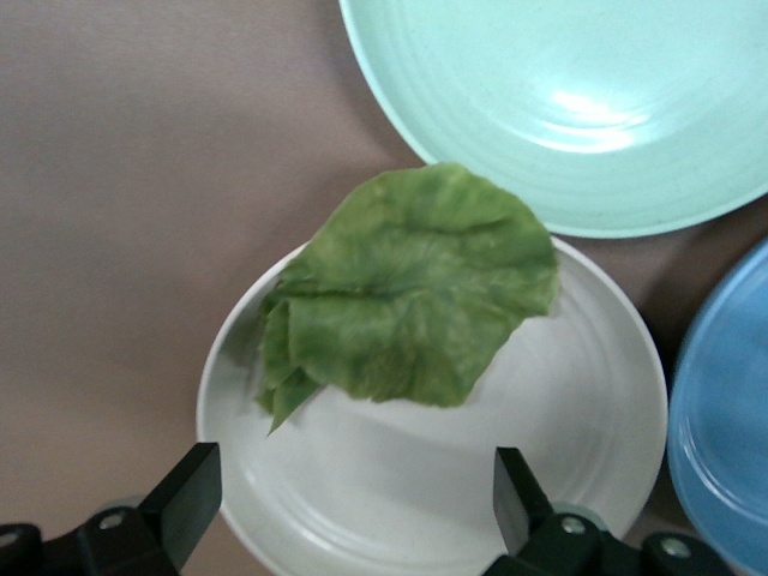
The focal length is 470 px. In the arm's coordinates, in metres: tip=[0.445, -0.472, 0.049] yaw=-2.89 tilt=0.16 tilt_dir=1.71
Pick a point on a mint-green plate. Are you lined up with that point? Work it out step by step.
Mint-green plate: pixel (615, 113)
Where the gripper would land: (366, 403)
Offset right in the picture ≈ 0.099 m
Offset up in the picture ≈ 0.122 m
Picture right, in the arm's axes = (cos(yaw), sin(yaw)) = (cos(-2.89), sin(-2.89)) = (-0.969, -0.249)
Picture up, in the arm's axes = (-sin(yaw), cos(yaw)) = (0.249, -0.969)
Move = offset right × picture right + offset up × picture up = 0.099 × (-0.969, -0.249) + 0.122 × (0.249, -0.969) = (-0.066, -0.143) m
New position = tip + move = (0.445, -0.472) + (-0.066, -0.143) = (0.379, -0.615) m
Length of the move = √((-0.066)² + (-0.143)²) = 0.157 m
Lined up (within 0.02 m)? 0.157 ≥ 0.02, so no
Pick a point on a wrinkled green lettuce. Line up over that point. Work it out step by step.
Wrinkled green lettuce: pixel (399, 305)
Where the gripper would land: (366, 403)
Offset right in the picture ≈ 0.015 m
Offset up in the picture ≈ 0.051 m
Picture right, in the arm's axes = (cos(yaw), sin(yaw)) = (cos(-2.89), sin(-2.89)) = (-0.969, -0.249)
Picture up, in the arm's axes = (-sin(yaw), cos(yaw)) = (0.249, -0.969)
Move = offset right × picture right + offset up × picture up = 0.015 × (-0.969, -0.249) + 0.051 × (0.249, -0.969) = (-0.002, -0.053) m
New position = tip + move = (0.445, -0.472) + (-0.002, -0.053) = (0.443, -0.525) m
Length of the move = √((-0.002)² + (-0.053)²) = 0.053 m
Already lined up (within 0.02 m)? 0.053 ≥ 0.02, so no
